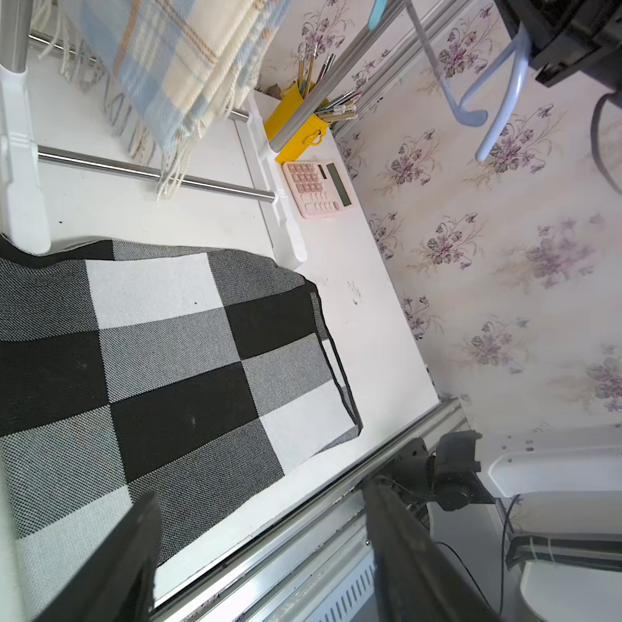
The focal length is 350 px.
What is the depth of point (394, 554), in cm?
7.7
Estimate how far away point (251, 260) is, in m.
0.526
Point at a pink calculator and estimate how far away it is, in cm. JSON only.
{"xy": [314, 180], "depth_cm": 71.7}
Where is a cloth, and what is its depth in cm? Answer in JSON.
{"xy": [163, 381], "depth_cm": 39.0}
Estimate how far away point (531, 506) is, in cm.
73.6
